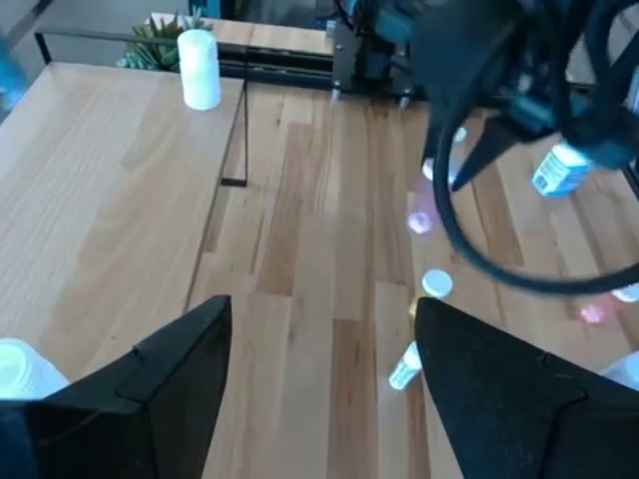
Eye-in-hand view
(1) I'm trying to figure out if the point at <637, 39> or the point at <238, 316> is closer to the camera. Which?
Solution: the point at <238, 316>
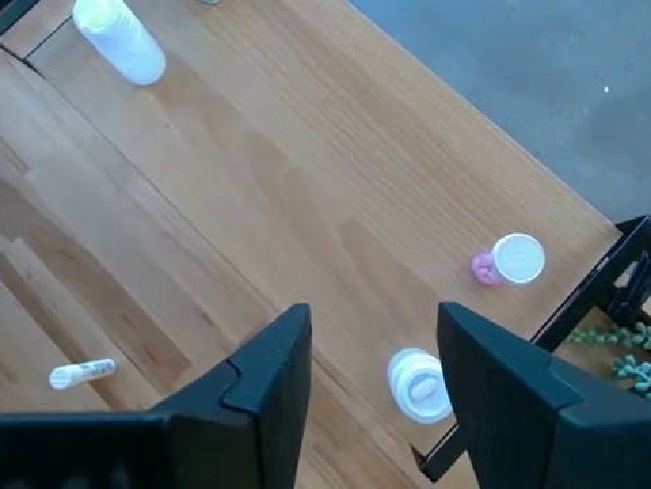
(2) I'm trying to figure out if the point at <483, 68> or the point at <457, 256> is closer to the camera. Which?
Solution: the point at <457, 256>
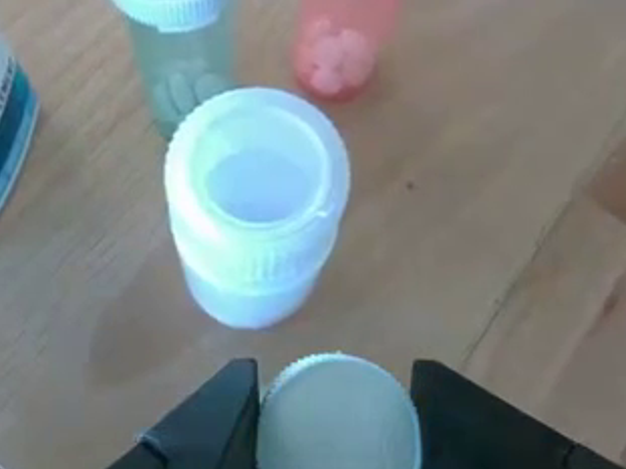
(3) I'm trying to figure out if the point at <170, 25> or the point at <91, 339> is closer to the camera. Which?
Solution: the point at <170, 25>
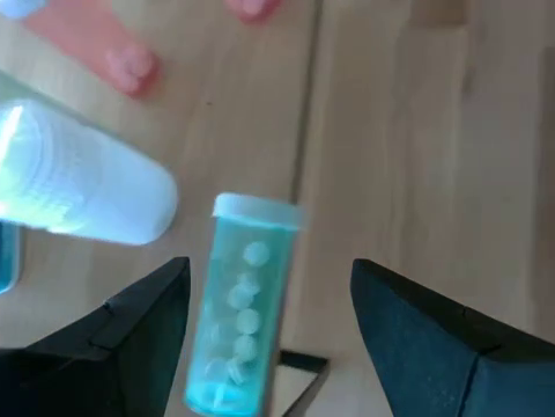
(4) I'm trying to figure out if the point at <488, 153> or the point at <487, 392> is closer to the camera. Which?
Solution: the point at <487, 392>
